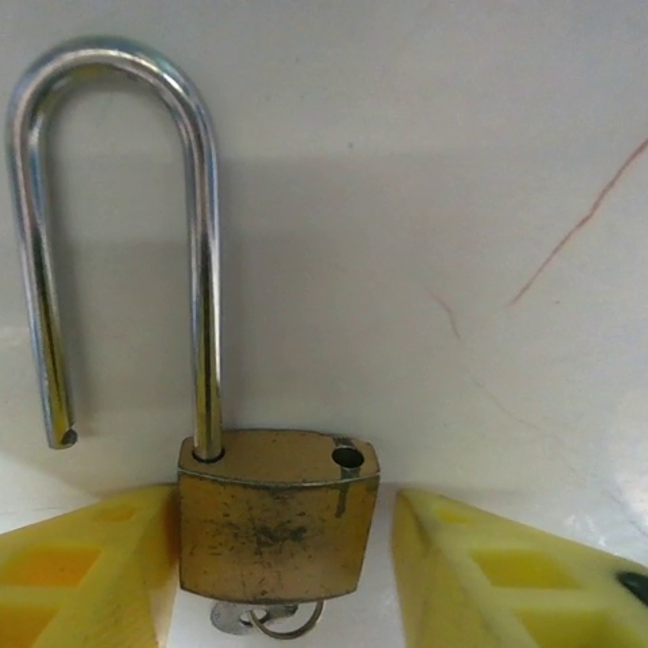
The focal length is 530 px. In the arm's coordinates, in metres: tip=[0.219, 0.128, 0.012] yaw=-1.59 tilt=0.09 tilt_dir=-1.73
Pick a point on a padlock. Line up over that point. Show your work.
Padlock: at (272, 520)
Where the gripper would land: (287, 513)
Error right in the picture ≈ -0.003 m
Error up in the picture ≈ 0.009 m
Picture right, in the arm's axes = (cos(yaw), sin(yaw)) = (cos(-1.59), sin(-1.59)) = (-0.019, -1.000)
Picture up, in the arm's axes = (-sin(yaw), cos(yaw)) = (1.000, -0.019)
Move = error right * picture right + error up * picture up = -0.003 * (-0.019, -1.000) + 0.009 * (1.000, -0.019) = (0.009, 0.003) m
Target = tip + move = (0.219, 0.128) + (0.009, 0.003) = (0.228, 0.131) m
Length of the move = sqrt(0.009^2 + 0.003^2) = 0.009 m
Lined up already (within 0.02 m)? 0.009 < 0.02, so yes
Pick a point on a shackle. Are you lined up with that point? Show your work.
Shackle: at (204, 270)
Where the gripper would land: (287, 513)
Error right in the picture ≈ -0.011 m
Error up in the picture ≈ 0.047 m
Picture right, in the arm's axes = (cos(yaw), sin(yaw)) = (cos(-1.59), sin(-1.59)) = (-0.019, -1.000)
Picture up, in the arm's axes = (-sin(yaw), cos(yaw)) = (1.000, -0.019)
Move = error right * picture right + error up * picture up = -0.011 * (-0.019, -1.000) + 0.047 * (1.000, -0.019) = (0.047, 0.010) m
Target = tip + move = (0.219, 0.128) + (0.047, 0.010) = (0.266, 0.138) m
Length of the move = sqrt(0.047^2 + 0.010^2) = 0.048 m
Lined up (within 0.02 m)? 0.048 >= 0.02, so no
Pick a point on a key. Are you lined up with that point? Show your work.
Key: at (228, 617)
Where the gripper would land: (287, 513)
Error right in the picture ≈ -0.011 m
Error up in the picture ≈ -0.024 m
Picture right, in the arm's axes = (cos(yaw), sin(yaw)) = (cos(-1.59), sin(-1.59)) = (-0.019, -1.000)
Picture up, in the arm's axes = (-sin(yaw), cos(yaw)) = (1.000, -0.019)
Move = error right * picture right + error up * picture up = -0.011 * (-0.019, -1.000) + (-0.024) * (1.000, -0.019) = (-0.024, 0.011) m
Target = tip + move = (0.219, 0.128) + (-0.024, 0.011) = (0.195, 0.139) m
Length of the move = sqrt((-0.024)^2 + 0.011^2) = 0.026 m
Lined up (within 0.02 m)? 0.026 >= 0.02, so no
